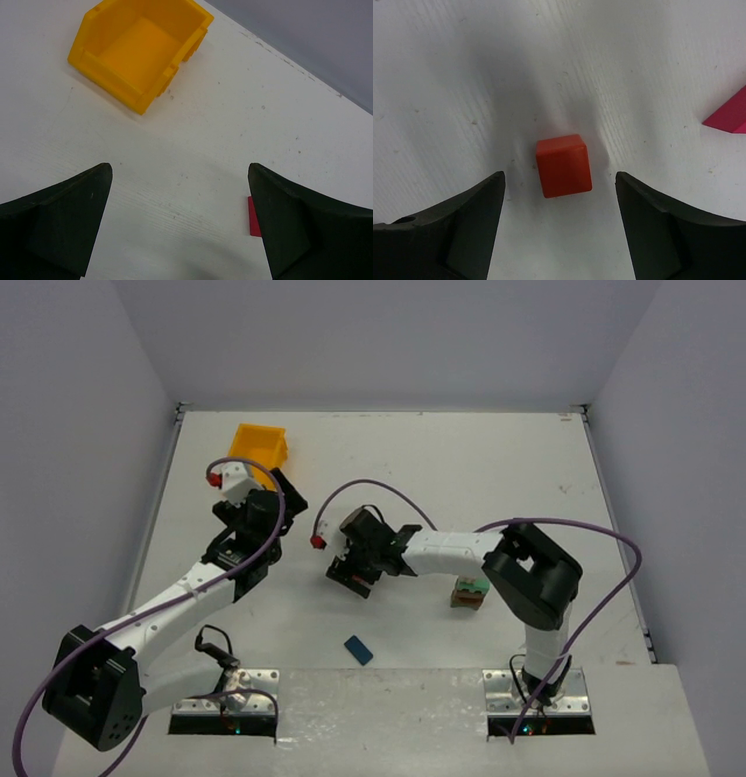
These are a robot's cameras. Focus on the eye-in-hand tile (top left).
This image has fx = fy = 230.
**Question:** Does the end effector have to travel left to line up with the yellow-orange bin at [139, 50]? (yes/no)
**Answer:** yes

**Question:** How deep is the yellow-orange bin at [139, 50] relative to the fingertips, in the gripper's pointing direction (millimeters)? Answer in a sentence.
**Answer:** The forward distance from the fingertips along the approach axis to the yellow-orange bin at [139, 50] is 277 millimeters.

